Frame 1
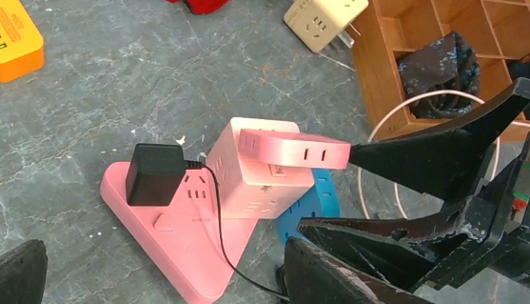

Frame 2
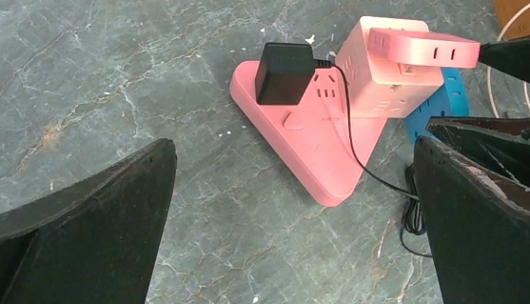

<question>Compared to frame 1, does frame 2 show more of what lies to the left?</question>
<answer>Yes</answer>
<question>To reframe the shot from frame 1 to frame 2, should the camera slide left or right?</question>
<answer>Left</answer>
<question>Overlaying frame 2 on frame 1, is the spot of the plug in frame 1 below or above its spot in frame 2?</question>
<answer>Below</answer>
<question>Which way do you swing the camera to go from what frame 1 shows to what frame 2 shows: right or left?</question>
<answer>Left</answer>
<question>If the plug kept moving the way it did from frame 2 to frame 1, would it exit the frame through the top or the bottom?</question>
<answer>The bottom</answer>
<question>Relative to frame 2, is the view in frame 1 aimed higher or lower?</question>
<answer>Higher</answer>
